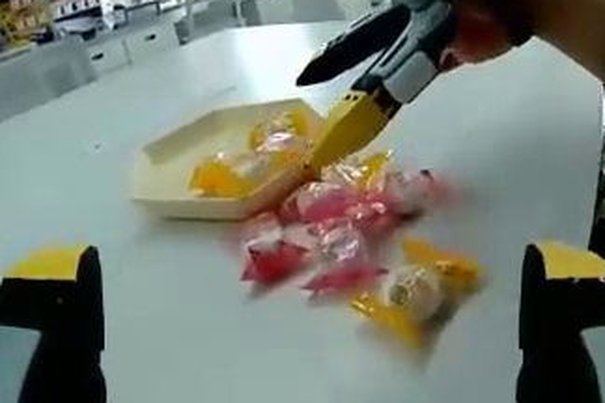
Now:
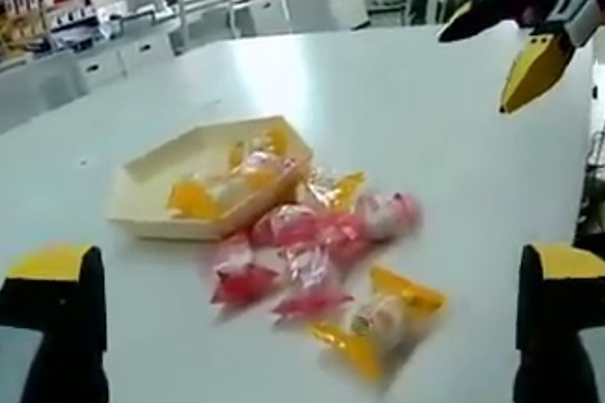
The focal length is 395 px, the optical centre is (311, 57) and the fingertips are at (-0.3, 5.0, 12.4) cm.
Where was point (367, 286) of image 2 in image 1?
[400, 258]
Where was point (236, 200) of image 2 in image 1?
[263, 177]
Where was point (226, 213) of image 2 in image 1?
[254, 190]
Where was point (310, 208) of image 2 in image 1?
[339, 185]
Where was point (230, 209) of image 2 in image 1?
[258, 187]
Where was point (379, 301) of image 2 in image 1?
[415, 271]
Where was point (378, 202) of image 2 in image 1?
[406, 178]
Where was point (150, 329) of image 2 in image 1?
[177, 306]
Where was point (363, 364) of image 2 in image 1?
[401, 332]
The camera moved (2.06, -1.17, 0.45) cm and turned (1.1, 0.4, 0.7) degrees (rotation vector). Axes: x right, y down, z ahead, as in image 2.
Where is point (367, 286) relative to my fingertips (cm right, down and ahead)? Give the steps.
Match in image 1: (400, 258)
Lens distortion: too large to triangulate
Estimated depth ≈ 21.2 cm
Right of the camera ≈ 3.4 cm
Down from the camera ≈ 14.1 cm
Offset = (right, down, depth) - fingertips = (3.4, 14.1, 21.2) - (-0.3, 5.0, 12.4) = (3.7, 9.1, 8.8) cm
Between the fingers? no
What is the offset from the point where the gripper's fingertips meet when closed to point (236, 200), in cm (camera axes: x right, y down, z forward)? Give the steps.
Match in image 1: (263, 177)
Lens distortion: too large to triangulate
Estimated depth ≈ 28.5 cm
Right of the camera ≈ -5.8 cm
Down from the camera ≈ 11.0 cm
Offset = (right, down, depth) - fingertips = (-5.8, 11.0, 28.5) - (-0.3, 5.0, 12.4) = (-5.5, 6.0, 16.1) cm
Between the fingers? no
